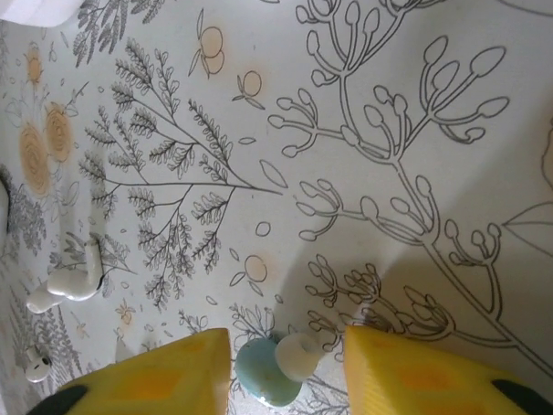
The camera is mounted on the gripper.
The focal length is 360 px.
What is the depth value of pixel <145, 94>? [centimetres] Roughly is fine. 13 cm
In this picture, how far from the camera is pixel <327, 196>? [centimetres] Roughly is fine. 9 cm
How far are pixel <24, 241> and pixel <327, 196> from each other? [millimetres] 245 mm
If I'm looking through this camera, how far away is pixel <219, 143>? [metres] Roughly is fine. 0.11 m
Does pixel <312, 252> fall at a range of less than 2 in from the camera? no
